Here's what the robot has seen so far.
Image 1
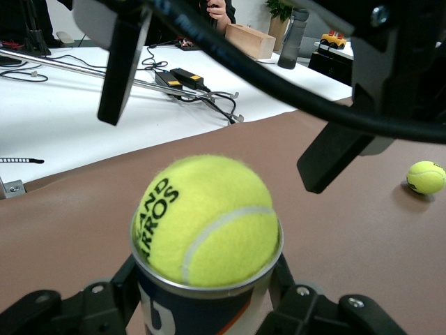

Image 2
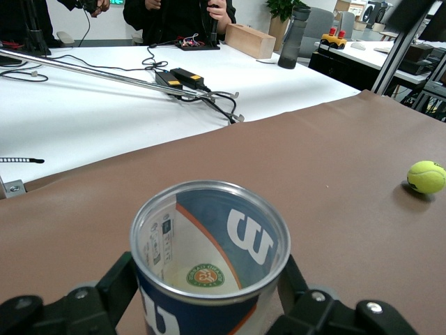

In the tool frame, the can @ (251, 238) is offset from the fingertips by 27 mm to the right, 17 mm up and 13 mm forward.
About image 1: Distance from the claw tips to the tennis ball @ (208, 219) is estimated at 76 mm.
